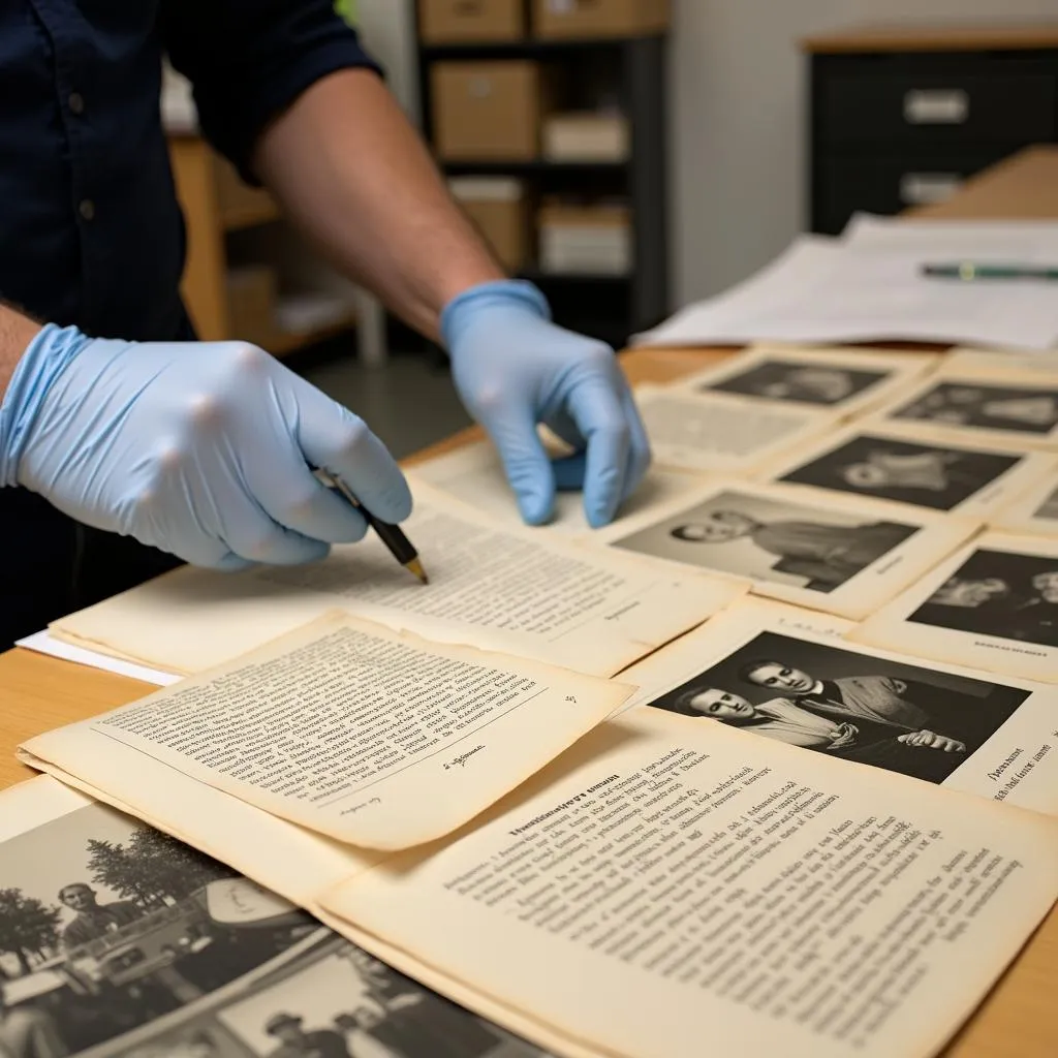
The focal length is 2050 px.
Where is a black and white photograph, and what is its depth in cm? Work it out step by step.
Location: (847, 705)
Opposite edges: (657, 698), (1000, 723)
Size in the image = √((1000 − 657)² + (723 − 698)²) = 344 px
Real size ≈ 15.6 cm
Distance from the camera = focal length × real size / size in the image = 2050 × 15.6 / 344 = 93.0 cm
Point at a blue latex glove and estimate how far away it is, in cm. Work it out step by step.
Location: (549, 395)
Opposite edges: (469, 291), (619, 504)
Size in the image = √((619 − 469)² + (504 − 291)²) = 261 px
Real size ≈ 15.4 cm
Distance from the camera = focal length × real size / size in the image = 2050 × 15.4 / 261 = 121.0 cm
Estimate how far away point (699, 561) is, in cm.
108.5
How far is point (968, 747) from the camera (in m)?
0.896
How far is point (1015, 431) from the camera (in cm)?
128.2
